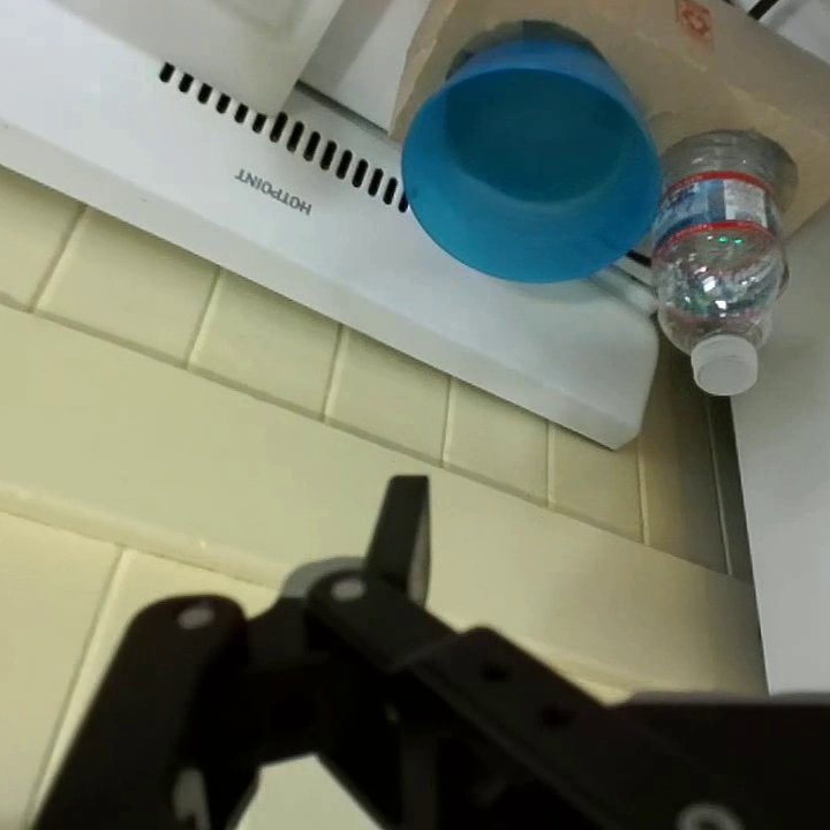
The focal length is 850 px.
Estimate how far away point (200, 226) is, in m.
0.476
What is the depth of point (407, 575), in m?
0.125
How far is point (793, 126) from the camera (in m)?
0.409
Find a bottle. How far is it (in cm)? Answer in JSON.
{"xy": [719, 248], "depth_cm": 39.2}
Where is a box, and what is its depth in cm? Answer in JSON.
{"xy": [764, 81], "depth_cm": 40.9}
